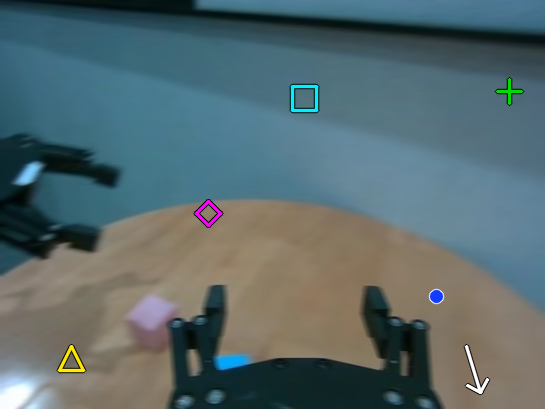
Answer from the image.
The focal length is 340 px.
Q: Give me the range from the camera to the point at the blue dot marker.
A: 0.356 meters
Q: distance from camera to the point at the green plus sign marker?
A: 0.333 meters
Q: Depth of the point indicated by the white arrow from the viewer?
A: 0.265 meters
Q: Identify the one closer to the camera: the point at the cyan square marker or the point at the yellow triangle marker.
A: The point at the yellow triangle marker
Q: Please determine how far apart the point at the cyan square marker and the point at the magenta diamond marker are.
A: 0.216 meters
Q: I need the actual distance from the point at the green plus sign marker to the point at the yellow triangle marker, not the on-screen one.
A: 0.474 meters
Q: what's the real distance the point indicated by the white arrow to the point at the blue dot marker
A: 0.106 meters
